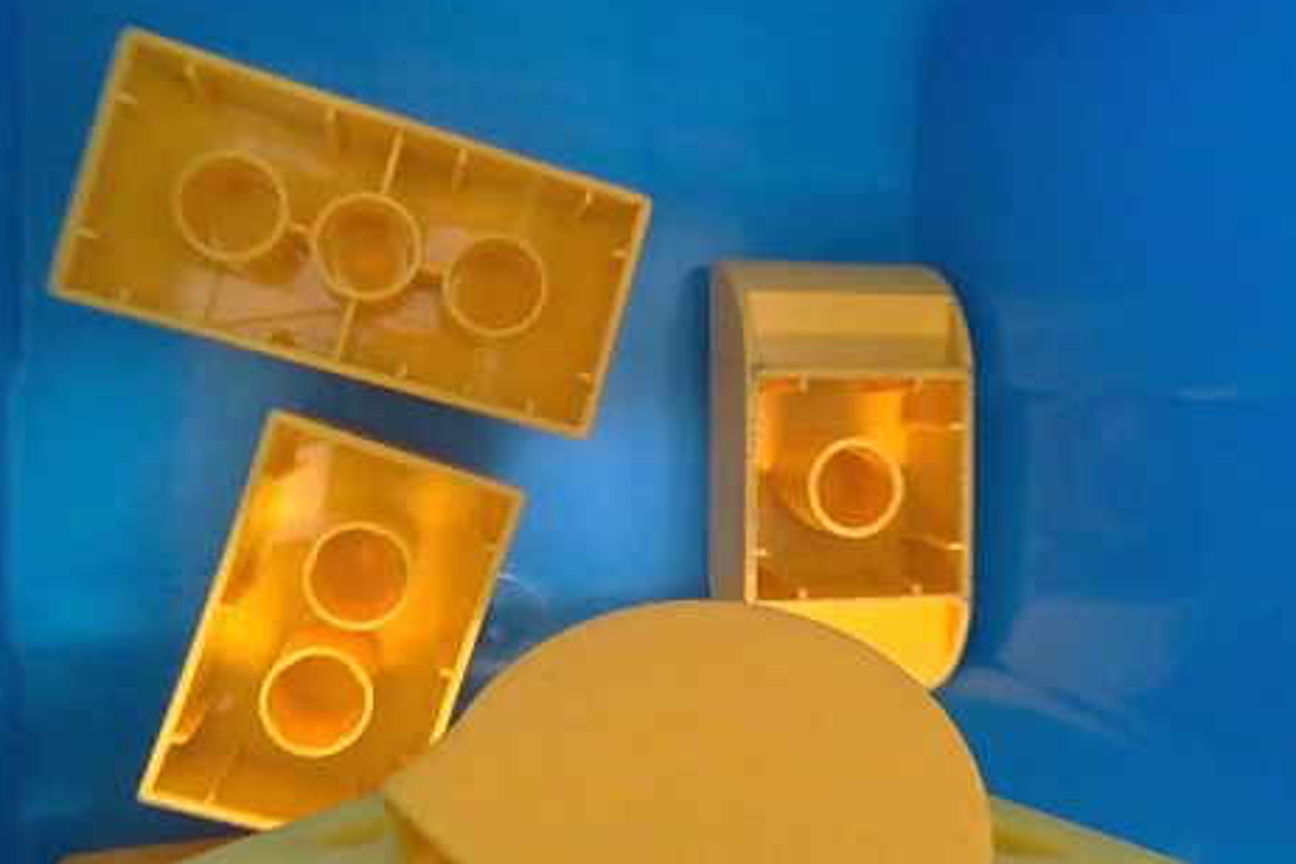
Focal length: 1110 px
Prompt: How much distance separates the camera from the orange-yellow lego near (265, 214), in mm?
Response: 131 mm

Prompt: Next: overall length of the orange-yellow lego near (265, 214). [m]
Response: 0.063 m

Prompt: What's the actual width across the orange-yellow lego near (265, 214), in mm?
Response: 31 mm

